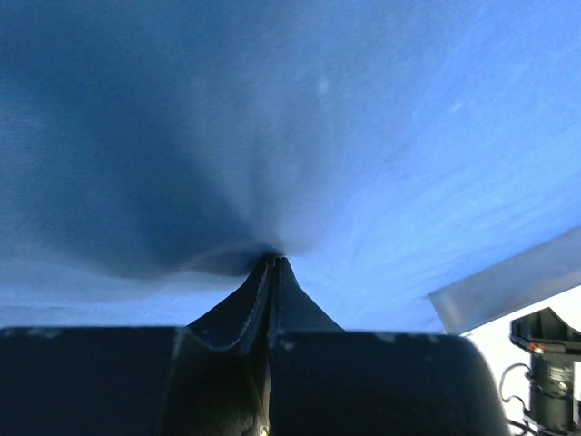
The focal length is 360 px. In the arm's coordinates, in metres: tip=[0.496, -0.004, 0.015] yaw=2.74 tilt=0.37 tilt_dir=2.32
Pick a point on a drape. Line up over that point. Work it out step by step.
Drape: pixel (272, 182)
Where the gripper would land: (275, 259)
Offset right in the picture ≈ 0.001 m
Offset up in the picture ≈ 0.057 m
Picture right, in the arm's axes = (cos(yaw), sin(yaw)) = (cos(2.74), sin(2.74)) = (-0.920, 0.391)
Picture up, in the arm's axes = (-sin(yaw), cos(yaw)) = (-0.391, -0.920)
Move = offset right × picture right + offset up × picture up = 0.001 × (-0.920, 0.391) + 0.057 × (-0.391, -0.920) = (-0.023, -0.052) m
Target = tip + move = (0.496, -0.004) + (-0.023, -0.052) = (0.473, -0.056) m
Distance to move = √((-0.023)² + (-0.052)²) = 0.057 m
Lined up already (within 0.02 m)? 0.057 ≥ 0.02, so no
